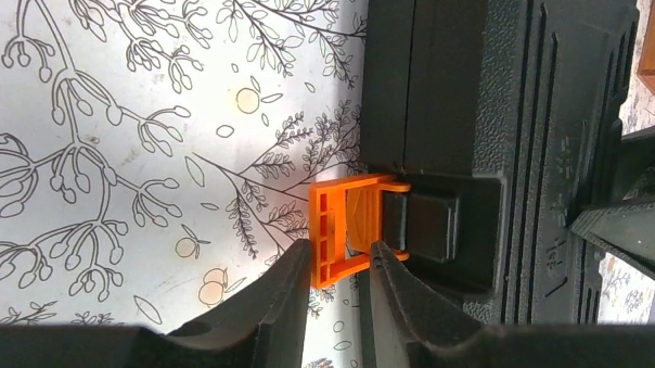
> In a straight line, how far is the orange latch from the fingertips? Give it in centimetres. Roughly is fine. Say it as you would aloud.
One centimetre
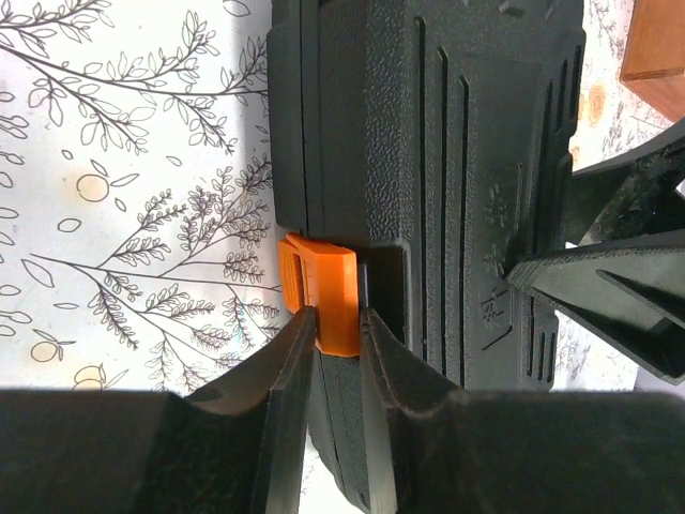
> In a straight line, how far is the orange latch from the fingertips? Give it in centimetres. Roughly is fine. Say it as you would aloud.
Two centimetres
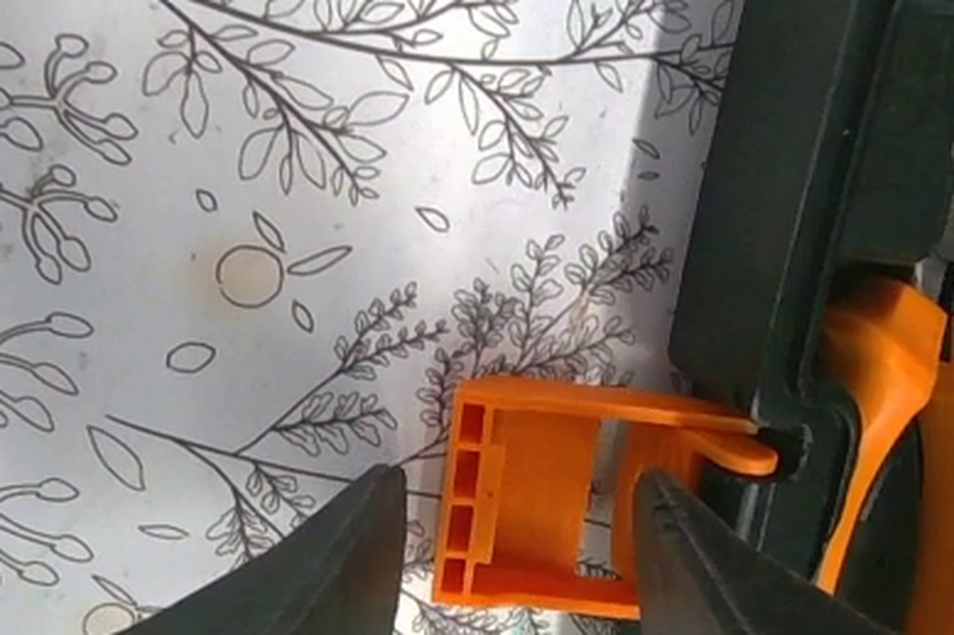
> In a straight line, how far is the pliers from the fingertips? Give it in centimetres. Roughly is fine. Say it as you would aloud.
Seven centimetres
